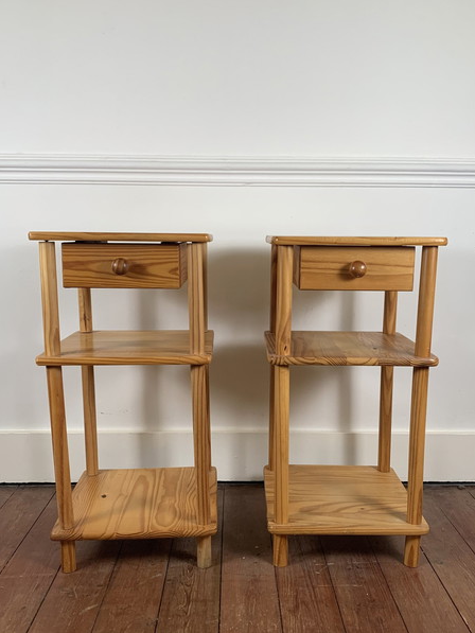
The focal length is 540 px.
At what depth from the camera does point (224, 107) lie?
1.68 metres

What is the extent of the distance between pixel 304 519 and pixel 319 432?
0.47 m

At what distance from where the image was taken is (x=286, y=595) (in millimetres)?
1233

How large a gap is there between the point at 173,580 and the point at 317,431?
2.32ft

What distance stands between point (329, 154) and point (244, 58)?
378mm

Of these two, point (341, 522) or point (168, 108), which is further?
point (168, 108)

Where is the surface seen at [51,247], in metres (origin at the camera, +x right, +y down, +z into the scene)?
(-0.42, -0.15, 1.24)

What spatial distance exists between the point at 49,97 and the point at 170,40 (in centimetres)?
40

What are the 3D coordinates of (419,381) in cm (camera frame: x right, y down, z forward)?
(44, 16, 130)

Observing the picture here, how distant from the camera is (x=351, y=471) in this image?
1.62m

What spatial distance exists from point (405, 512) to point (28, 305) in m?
1.28

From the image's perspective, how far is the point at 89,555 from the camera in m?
1.41

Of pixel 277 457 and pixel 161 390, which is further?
pixel 161 390

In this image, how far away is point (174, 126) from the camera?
1681mm

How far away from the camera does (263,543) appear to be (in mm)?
1458

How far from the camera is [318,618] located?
3.77 ft

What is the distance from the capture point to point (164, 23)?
1.65m

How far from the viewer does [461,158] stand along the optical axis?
5.55 feet

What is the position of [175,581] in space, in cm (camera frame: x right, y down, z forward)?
(-15, 64, 129)

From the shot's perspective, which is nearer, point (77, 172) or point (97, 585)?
point (97, 585)

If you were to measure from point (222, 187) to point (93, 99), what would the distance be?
18.1 inches
